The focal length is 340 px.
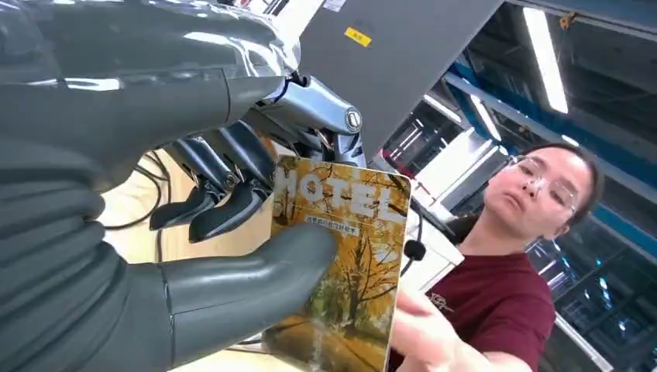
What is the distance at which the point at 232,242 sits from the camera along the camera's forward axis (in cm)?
59.9

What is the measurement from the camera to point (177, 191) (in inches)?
23.41
